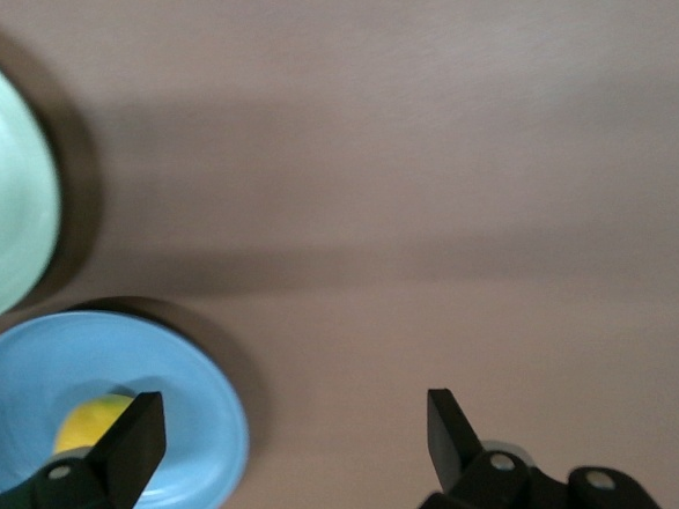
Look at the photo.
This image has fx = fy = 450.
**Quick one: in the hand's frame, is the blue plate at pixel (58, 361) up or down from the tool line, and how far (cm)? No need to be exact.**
5 down

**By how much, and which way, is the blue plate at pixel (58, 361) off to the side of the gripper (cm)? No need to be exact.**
18 to the left

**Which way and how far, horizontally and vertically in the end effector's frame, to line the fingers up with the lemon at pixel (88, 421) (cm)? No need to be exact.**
15 to the left; 8 down

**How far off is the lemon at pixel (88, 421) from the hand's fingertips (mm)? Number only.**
209

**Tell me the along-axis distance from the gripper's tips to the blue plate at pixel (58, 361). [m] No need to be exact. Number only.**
0.15

